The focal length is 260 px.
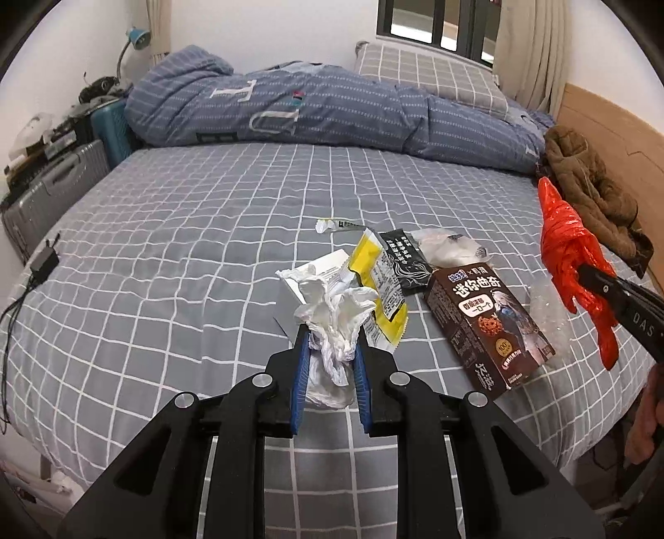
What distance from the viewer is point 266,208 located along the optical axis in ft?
1.357

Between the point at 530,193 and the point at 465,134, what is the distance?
1.047 feet

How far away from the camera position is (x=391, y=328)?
0.807ft

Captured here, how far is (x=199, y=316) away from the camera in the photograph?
24.6cm

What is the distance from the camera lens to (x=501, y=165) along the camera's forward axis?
0.730 metres

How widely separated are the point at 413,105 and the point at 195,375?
2.674 feet

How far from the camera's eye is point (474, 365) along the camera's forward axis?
204 millimetres

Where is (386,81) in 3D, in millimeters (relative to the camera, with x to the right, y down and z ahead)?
(200, -678, 701)

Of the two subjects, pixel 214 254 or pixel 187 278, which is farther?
pixel 214 254

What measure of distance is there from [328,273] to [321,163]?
0.480m

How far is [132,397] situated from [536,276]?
23.00 inches

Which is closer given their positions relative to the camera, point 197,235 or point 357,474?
point 357,474

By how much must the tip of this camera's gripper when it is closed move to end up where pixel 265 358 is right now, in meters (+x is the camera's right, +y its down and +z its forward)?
(-0.058, 0.043, 0.087)

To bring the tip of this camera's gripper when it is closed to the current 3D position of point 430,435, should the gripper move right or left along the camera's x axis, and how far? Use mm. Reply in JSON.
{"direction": "right", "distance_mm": 26}

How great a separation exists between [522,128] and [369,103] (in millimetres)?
670

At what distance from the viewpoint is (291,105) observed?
0.618 metres

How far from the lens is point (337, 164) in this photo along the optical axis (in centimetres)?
60.3

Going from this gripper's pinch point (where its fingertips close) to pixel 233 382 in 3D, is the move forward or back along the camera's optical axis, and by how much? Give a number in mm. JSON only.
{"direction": "forward", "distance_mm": 63}

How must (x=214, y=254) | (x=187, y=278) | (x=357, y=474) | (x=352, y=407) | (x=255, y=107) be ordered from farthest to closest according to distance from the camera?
(x=255, y=107) → (x=214, y=254) → (x=187, y=278) → (x=352, y=407) → (x=357, y=474)

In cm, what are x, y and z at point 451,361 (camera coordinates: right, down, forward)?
(12.6, 9.1, 23.1)

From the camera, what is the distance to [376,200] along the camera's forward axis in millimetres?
464

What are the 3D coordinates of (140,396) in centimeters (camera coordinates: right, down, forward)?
(-18.1, 11.8, 17.3)

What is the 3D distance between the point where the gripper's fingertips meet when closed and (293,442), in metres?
0.108

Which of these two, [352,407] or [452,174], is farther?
[452,174]

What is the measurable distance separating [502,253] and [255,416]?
0.452m

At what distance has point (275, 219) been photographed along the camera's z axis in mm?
388

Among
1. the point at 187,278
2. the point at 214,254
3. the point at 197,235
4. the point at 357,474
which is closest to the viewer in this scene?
the point at 357,474
